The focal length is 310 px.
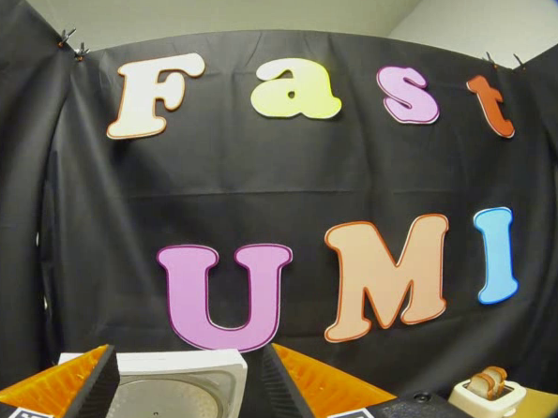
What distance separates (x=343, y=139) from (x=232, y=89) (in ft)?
1.067

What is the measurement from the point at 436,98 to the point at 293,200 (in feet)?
1.923

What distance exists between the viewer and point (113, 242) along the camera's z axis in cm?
61.2

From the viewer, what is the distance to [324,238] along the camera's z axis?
640 mm

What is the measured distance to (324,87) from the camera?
0.735m

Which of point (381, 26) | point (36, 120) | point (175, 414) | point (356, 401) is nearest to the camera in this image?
point (356, 401)

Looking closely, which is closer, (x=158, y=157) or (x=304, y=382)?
(x=304, y=382)

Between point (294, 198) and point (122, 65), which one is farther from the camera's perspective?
point (122, 65)

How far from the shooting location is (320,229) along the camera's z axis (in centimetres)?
64.3

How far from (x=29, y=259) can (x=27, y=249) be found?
0.98 inches

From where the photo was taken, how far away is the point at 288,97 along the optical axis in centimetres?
72.5

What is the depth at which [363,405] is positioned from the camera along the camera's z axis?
0.285ft

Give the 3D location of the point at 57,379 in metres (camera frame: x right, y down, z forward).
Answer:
(-0.085, 0.083, 0.079)

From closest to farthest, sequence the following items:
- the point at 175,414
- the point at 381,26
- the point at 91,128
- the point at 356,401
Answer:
1. the point at 356,401
2. the point at 175,414
3. the point at 91,128
4. the point at 381,26

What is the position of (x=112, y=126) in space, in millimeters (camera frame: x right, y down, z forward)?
(-446, -269, 703)

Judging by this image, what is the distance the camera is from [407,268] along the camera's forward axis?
2.127ft

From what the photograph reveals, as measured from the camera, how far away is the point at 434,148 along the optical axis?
717mm

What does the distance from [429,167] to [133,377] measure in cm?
77.9

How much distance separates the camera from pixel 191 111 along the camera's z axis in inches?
28.36

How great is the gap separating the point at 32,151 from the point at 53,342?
21.30 inches

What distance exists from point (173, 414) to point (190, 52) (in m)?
0.996

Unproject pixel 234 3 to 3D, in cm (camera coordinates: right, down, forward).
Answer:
(-15.5, -143.5, 143.2)

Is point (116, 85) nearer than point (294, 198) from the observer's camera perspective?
No
